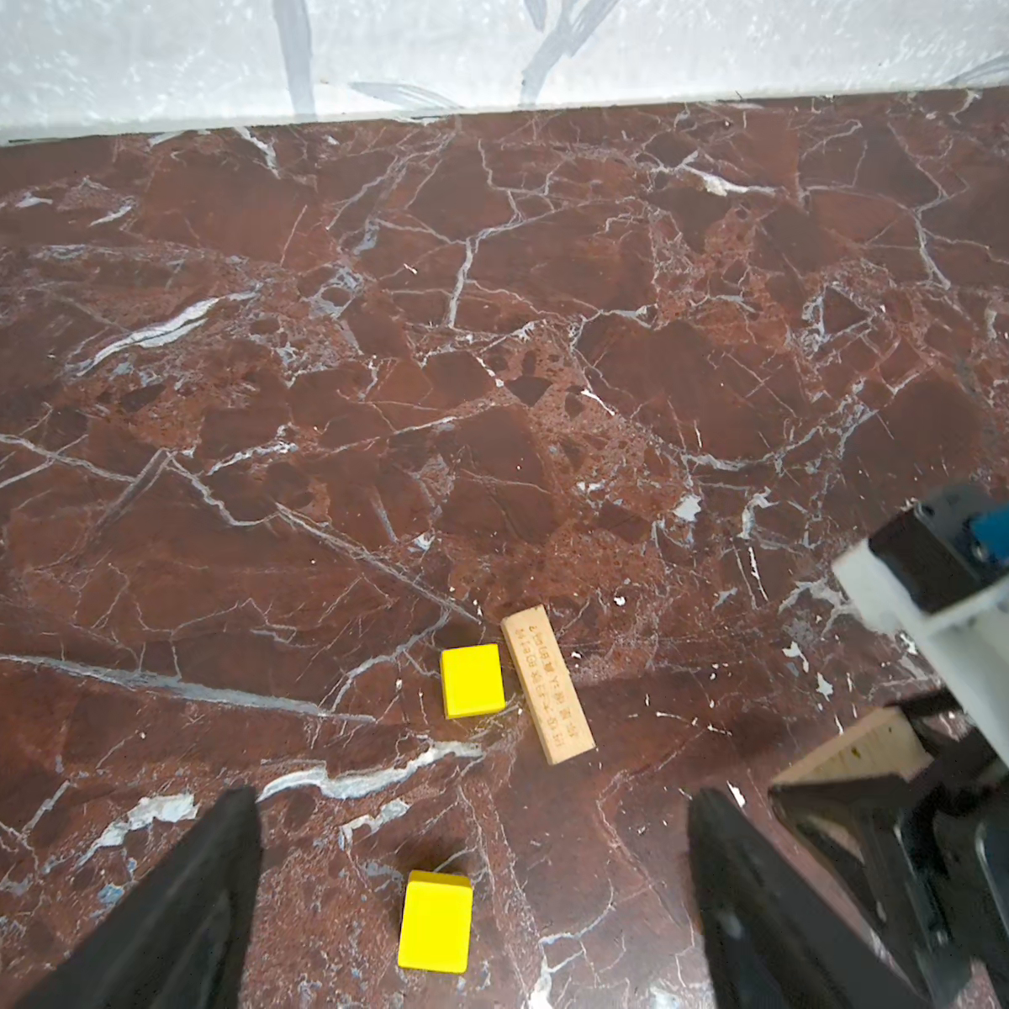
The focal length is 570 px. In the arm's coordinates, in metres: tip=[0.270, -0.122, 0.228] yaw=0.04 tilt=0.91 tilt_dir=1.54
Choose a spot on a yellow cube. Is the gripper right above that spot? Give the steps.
Yellow cube: at (436, 922)
Spot straight below the gripper: (434, 804)
Error right in the image ≈ 0.002 m
Error up in the image ≈ -0.044 m
Image right, in the arm's axes = (cos(yaw), sin(yaw)) = (cos(0.04), sin(0.04)) = (0.999, 0.040)
Image up, in the arm's axes = (-sin(yaw), cos(yaw)) = (-0.040, 0.999)
Move = error right × image right + error up × image up = 0.002 × (0.999, 0.040) + (-0.044) × (-0.040, 0.999) = (0.004, -0.044) m
Target = tip + move = (0.270, -0.122) + (0.004, -0.044) = (0.274, -0.166) m
Distance to move = √(0.004² + (-0.044)²) = 0.044 m
Lined up (within 0.02 m)? 0.044 ≥ 0.02, so no
